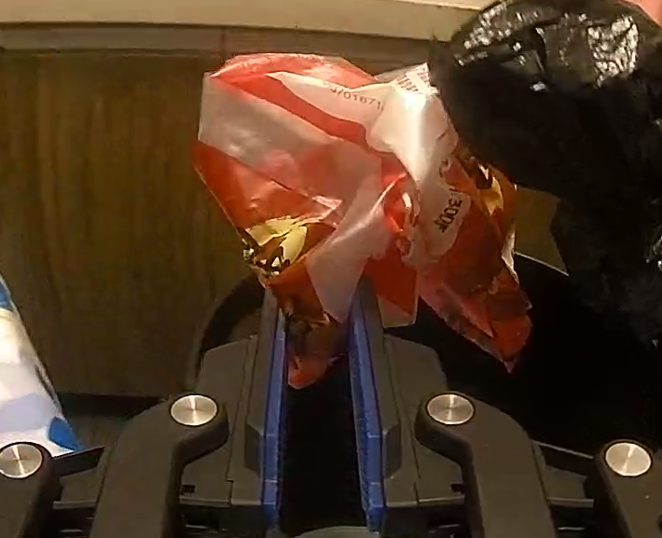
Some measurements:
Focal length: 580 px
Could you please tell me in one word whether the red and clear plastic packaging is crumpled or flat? Crumpled
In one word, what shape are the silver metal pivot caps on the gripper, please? Round
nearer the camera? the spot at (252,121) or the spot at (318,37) The spot at (252,121)
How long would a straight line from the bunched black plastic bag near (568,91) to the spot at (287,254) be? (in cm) 5.9 centimetres
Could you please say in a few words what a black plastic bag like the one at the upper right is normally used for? Holding rubbish
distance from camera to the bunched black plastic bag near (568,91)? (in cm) 9.2 centimetres
